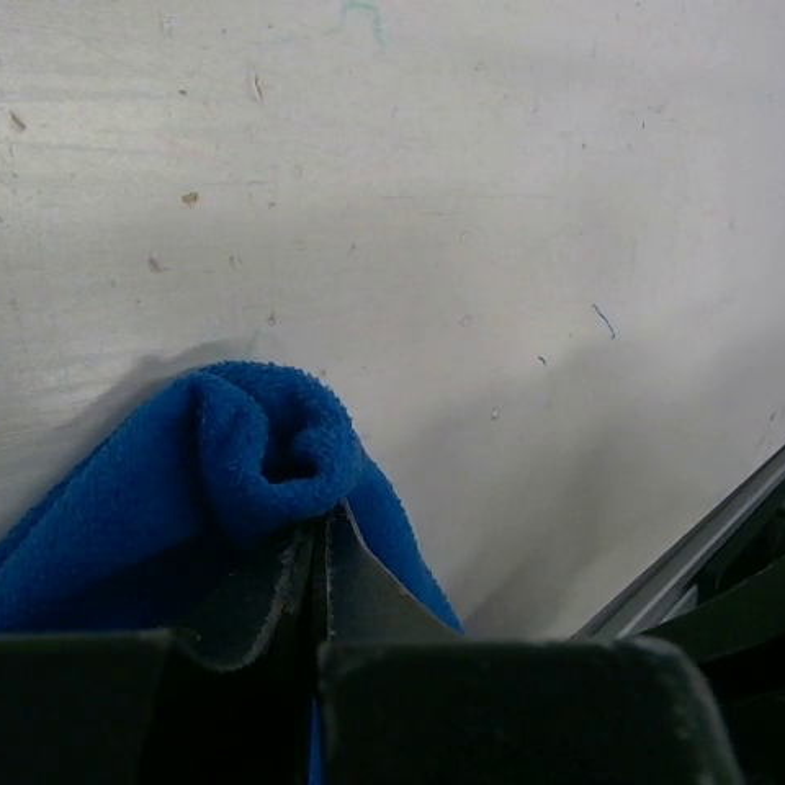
Is the blue towel seen at 242,450 leftward or rightward of the gripper?
Answer:
left
